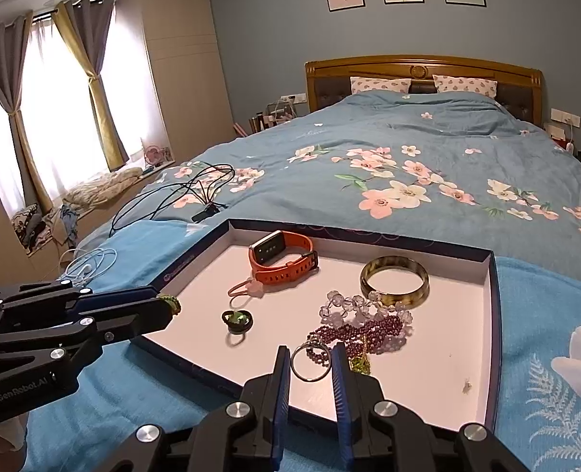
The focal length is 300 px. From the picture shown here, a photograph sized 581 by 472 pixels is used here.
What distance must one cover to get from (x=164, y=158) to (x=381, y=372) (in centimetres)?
263.4

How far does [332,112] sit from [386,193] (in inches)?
50.16

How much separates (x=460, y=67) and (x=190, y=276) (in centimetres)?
211.6

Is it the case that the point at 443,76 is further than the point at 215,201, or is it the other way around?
the point at 443,76

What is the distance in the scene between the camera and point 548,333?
157mm

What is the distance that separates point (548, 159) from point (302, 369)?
1.196 meters

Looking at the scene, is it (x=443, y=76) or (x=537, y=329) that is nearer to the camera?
(x=537, y=329)

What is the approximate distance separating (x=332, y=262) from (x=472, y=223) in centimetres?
30.5

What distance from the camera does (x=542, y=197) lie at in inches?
21.76

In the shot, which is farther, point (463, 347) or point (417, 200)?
point (417, 200)

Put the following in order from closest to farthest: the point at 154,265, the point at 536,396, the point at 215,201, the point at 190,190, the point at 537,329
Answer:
the point at 536,396 < the point at 537,329 < the point at 154,265 < the point at 215,201 < the point at 190,190

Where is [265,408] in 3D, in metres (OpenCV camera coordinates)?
(-0.008, 0.050, 0.075)

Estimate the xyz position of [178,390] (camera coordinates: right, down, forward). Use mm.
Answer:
(-87, 112, 188)

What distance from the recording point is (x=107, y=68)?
1.880 metres

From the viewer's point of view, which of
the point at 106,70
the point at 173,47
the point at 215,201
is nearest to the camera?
the point at 215,201

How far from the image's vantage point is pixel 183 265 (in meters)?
0.302

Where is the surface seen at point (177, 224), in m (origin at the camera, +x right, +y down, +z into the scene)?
(-0.183, -0.023, 0.455)

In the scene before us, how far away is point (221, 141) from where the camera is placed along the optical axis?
2.802 m

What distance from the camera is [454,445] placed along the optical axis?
56mm

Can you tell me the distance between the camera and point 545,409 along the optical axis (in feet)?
0.363

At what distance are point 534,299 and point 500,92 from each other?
1.954 meters

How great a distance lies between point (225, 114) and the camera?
2.763m

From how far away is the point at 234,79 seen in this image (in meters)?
2.621
